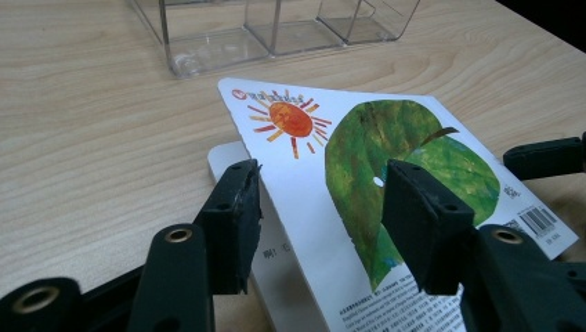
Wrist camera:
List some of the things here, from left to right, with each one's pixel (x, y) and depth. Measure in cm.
1. clear plastic organizer: [194, 38], 24.4 cm
2. white picture book: [325, 259], 10.2 cm

